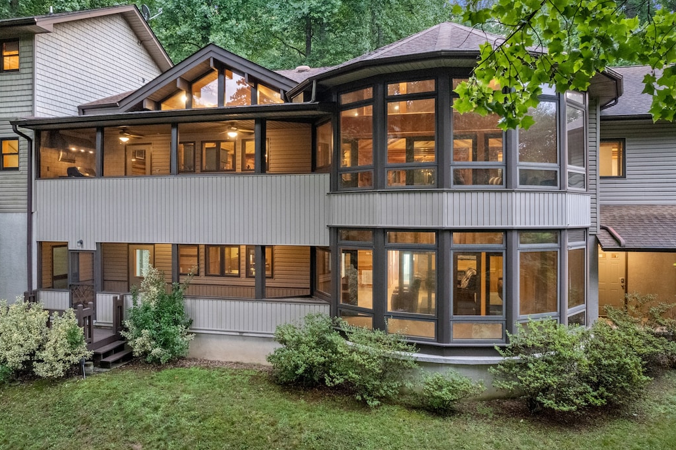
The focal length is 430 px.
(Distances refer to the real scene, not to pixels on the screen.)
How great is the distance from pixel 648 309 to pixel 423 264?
5.74 meters

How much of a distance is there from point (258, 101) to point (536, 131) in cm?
666

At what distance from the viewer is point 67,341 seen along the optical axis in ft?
28.7

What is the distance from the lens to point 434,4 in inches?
918

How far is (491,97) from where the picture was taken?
4561 mm

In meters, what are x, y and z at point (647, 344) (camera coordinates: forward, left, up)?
(8.78, -6.08, -2.34)

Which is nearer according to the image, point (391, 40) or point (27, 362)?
point (27, 362)

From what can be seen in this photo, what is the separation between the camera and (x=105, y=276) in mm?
14112

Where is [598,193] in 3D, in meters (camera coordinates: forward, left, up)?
(10.99, -6.48, 0.78)

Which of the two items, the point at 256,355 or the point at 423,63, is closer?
the point at 423,63

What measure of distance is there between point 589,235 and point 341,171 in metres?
6.66

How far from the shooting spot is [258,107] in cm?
1001

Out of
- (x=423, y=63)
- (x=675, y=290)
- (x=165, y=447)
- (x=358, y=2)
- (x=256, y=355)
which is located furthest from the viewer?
(x=358, y=2)

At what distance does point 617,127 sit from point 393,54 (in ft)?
23.6

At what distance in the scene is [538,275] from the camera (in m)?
8.40

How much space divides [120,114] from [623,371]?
472 inches

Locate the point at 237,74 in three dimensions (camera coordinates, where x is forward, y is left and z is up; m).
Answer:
(11.20, 2.67, 3.97)

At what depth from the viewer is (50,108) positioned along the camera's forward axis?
11.6 metres

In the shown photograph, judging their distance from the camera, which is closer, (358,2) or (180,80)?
(180,80)

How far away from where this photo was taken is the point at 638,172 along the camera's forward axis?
11654 mm

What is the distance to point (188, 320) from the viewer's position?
1029cm

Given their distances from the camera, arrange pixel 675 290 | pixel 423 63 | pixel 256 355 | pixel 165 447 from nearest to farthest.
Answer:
pixel 165 447 → pixel 423 63 → pixel 256 355 → pixel 675 290

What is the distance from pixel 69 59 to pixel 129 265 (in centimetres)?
656
